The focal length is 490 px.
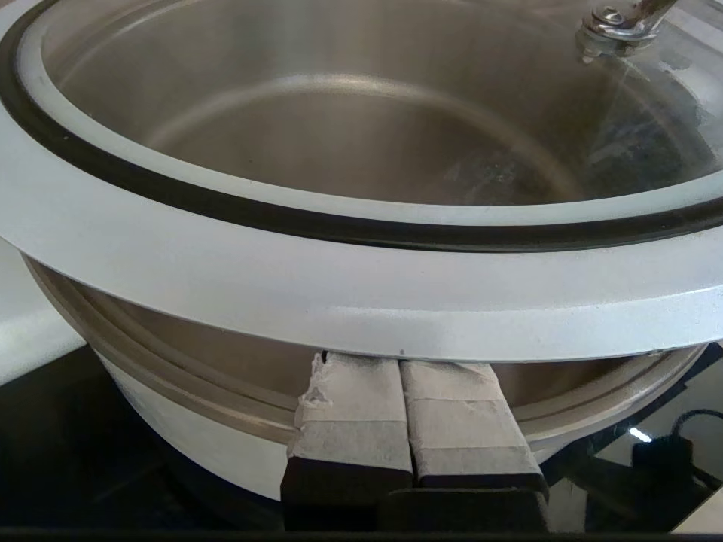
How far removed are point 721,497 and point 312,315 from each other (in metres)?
0.299

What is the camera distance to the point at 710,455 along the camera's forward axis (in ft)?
0.928

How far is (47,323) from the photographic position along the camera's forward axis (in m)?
0.173

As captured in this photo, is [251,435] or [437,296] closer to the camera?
[437,296]

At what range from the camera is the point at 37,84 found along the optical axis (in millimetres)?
132

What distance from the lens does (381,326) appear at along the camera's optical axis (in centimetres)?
8.9

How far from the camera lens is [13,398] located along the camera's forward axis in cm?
23.1

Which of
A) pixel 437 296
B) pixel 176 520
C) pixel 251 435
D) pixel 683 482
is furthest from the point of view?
pixel 683 482

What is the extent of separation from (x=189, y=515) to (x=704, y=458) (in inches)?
11.02

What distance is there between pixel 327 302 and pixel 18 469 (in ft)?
0.696

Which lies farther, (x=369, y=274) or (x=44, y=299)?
(x=44, y=299)

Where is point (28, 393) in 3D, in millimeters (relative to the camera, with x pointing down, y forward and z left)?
(60, 233, 164)

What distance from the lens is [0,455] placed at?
21.6 cm

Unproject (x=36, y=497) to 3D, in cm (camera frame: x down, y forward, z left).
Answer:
(10.0, 20.9, 14.3)

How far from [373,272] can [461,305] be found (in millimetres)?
17

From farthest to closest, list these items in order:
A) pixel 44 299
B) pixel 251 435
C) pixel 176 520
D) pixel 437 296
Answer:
pixel 176 520 → pixel 44 299 → pixel 251 435 → pixel 437 296

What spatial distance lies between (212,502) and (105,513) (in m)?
0.045

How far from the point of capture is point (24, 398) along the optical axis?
232 mm

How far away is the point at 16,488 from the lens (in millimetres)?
209

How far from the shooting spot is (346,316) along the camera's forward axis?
3.47 inches

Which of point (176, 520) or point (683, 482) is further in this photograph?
point (683, 482)

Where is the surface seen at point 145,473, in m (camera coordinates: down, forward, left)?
(0.094, 0.221, 0.100)
